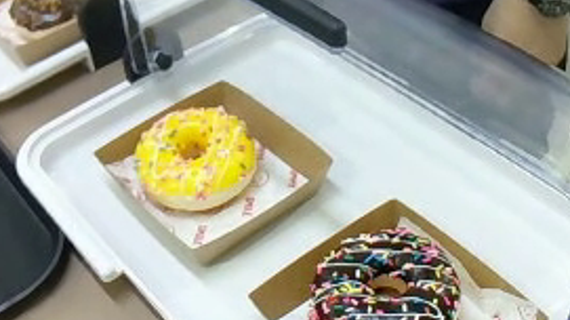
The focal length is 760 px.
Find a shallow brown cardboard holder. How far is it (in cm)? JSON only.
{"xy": [285, 140], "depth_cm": 59.0}
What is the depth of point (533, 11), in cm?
75.0
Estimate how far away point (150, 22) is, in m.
0.626
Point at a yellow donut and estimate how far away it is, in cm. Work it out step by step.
Position in the image: (196, 158)
Endpoints: (135, 158), (255, 158)
Apparent size = 255 - 135 = 120 px
Physical size ≈ 9.0 cm
Distance from the camera = focal length · physical size / apparent size = 760 · 9.0 / 120 = 57.0 cm
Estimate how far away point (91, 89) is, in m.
0.695
